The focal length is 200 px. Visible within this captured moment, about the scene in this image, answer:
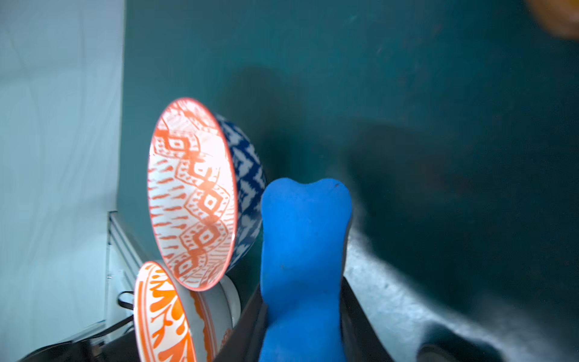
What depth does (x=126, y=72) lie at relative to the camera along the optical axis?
1.198ft

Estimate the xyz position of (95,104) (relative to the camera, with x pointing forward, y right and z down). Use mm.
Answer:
(363, -356, -122)

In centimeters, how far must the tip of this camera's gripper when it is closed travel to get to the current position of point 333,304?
2.7

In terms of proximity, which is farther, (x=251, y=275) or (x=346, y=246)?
(x=251, y=275)

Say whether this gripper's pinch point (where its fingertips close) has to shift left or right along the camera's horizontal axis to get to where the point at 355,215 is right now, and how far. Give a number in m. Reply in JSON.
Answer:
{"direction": "right", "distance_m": 0.034}

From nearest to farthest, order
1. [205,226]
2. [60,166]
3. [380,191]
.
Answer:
[380,191], [205,226], [60,166]

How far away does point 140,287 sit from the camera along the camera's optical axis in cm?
18.9

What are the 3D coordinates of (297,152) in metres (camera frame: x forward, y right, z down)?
(0.150, 0.003, -0.018)

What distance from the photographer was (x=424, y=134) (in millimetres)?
104

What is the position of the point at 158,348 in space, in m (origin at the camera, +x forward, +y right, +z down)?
(0.191, -0.127, 0.150)

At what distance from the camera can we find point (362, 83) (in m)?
0.122

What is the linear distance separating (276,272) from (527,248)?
0.104 m

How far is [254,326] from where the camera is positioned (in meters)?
0.066

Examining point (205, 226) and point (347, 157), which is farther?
point (205, 226)

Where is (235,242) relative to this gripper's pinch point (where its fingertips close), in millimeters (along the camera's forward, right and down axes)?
(14, -36, -19)

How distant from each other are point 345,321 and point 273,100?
0.142 meters

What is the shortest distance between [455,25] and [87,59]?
50.1cm

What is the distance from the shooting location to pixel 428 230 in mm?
104

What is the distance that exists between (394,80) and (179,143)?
15.8 cm

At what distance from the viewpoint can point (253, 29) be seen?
0.567ft

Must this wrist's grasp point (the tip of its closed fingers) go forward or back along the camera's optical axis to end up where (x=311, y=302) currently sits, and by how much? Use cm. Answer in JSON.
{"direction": "back", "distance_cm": 2.4}

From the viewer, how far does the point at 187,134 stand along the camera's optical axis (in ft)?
0.522

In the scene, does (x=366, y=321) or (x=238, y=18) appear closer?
(x=366, y=321)

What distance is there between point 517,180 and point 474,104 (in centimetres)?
3.5

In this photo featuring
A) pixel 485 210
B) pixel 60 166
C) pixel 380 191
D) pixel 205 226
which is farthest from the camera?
pixel 60 166

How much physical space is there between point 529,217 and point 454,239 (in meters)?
0.027

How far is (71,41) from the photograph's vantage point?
0.321m
